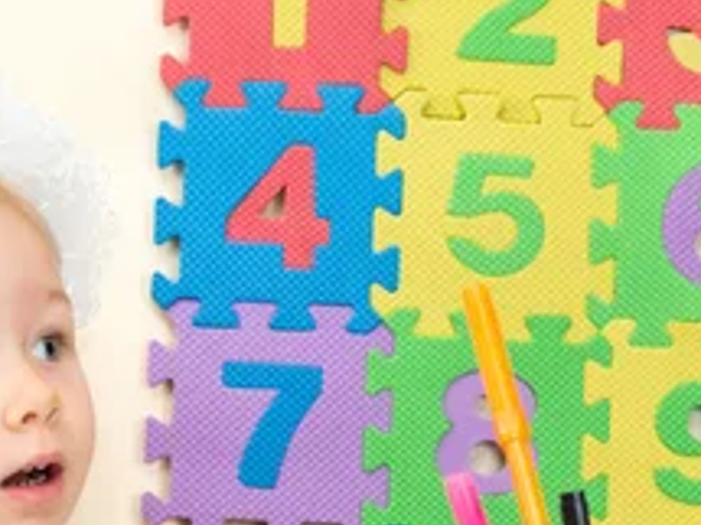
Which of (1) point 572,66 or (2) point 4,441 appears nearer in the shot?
(2) point 4,441

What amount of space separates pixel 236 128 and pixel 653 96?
0.27 m

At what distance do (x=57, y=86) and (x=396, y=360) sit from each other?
0.28 meters

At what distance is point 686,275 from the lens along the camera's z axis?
1238 mm

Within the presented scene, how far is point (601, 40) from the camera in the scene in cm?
125

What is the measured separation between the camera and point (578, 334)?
1225mm

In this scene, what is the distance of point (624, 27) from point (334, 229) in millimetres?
226

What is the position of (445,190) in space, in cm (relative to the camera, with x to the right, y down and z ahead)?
(6, -4, 122)

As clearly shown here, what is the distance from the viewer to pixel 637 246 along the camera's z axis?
1236 mm

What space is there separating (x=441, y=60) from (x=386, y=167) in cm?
8

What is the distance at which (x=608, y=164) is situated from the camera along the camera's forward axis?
1.24 meters

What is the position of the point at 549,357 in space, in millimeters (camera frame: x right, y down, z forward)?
(123, 59, 1217)

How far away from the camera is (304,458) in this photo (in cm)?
119

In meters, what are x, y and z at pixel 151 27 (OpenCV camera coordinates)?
(-0.13, -0.15, 1.24)

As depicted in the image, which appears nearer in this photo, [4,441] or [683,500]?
[4,441]

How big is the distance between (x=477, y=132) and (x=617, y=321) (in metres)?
0.15

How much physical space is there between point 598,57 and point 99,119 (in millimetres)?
317

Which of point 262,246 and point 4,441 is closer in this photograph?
point 4,441

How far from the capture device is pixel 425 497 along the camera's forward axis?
3.93 ft

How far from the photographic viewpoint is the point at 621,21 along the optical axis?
125 cm

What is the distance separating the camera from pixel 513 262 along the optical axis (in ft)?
4.01
